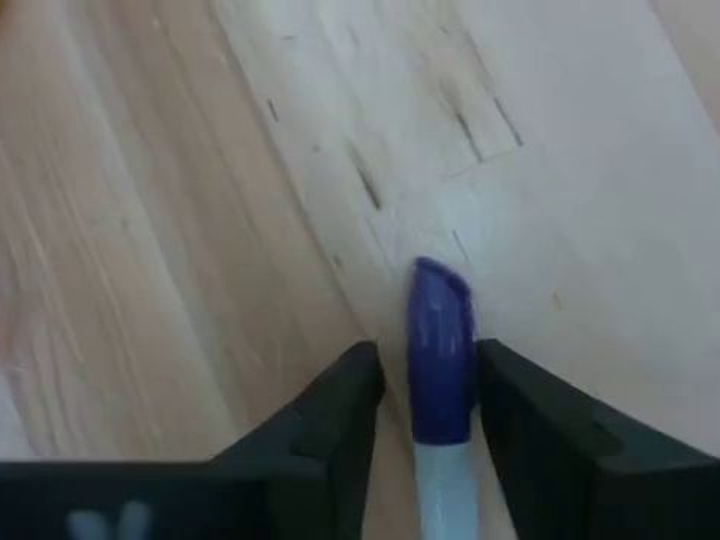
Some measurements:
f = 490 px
For the fingers to point right at the purple cap at column 440, row 338, the wrist-cam view says move up.
